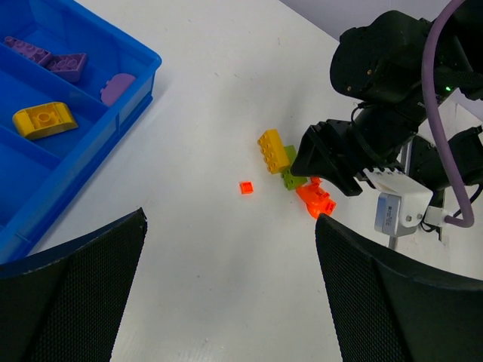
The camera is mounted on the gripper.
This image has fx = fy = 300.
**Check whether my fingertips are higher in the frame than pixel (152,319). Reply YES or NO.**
YES

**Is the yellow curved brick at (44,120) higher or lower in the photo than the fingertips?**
higher

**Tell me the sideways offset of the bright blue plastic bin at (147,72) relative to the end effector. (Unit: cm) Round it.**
left by 11 cm

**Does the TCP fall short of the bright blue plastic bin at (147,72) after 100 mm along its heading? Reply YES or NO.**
YES

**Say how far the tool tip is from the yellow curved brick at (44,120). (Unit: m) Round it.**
0.33 m

